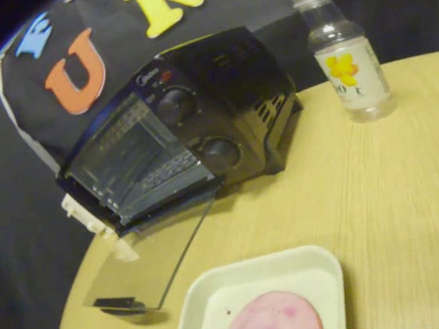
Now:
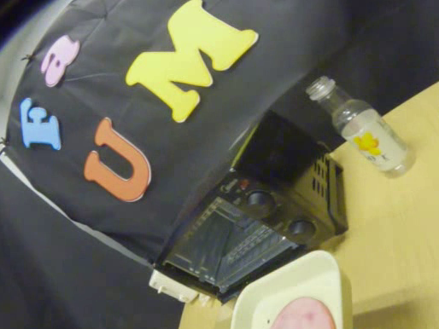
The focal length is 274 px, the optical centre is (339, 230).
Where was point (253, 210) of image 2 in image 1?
[164, 111]
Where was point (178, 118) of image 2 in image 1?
[151, 33]
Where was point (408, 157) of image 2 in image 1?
[388, 102]
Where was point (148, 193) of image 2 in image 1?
[93, 107]
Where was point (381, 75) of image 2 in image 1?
[380, 36]
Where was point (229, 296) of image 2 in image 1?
[128, 229]
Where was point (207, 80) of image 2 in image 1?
[197, 1]
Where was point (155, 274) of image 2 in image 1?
[70, 197]
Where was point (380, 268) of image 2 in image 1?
[307, 225]
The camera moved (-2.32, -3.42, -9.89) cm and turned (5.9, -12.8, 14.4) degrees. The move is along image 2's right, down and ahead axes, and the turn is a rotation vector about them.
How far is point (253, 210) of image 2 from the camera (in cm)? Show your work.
Match in image 1: (164, 111)
Lens distortion: too large to triangulate
Depth ≈ 33.8 cm
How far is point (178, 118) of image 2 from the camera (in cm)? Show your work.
Match in image 1: (151, 33)
Lens distortion: too large to triangulate
Depth ≈ 63.2 cm
